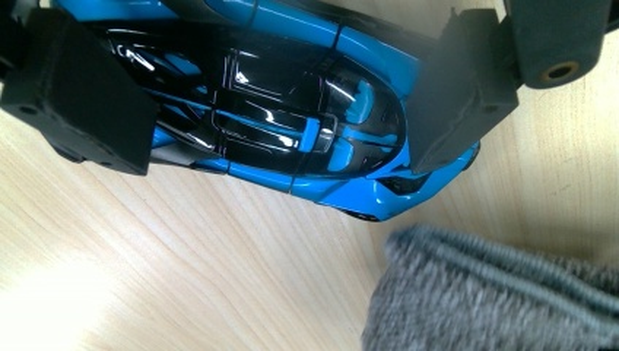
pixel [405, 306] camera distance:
12.7 cm
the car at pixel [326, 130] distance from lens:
9.9 cm
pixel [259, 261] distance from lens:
17.9 cm
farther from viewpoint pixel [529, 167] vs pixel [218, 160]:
pixel [529, 167]
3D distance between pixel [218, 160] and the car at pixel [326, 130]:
4.1 cm
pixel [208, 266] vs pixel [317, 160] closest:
pixel [317, 160]
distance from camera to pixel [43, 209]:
16.8 cm
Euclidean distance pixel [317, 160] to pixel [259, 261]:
9.1 cm
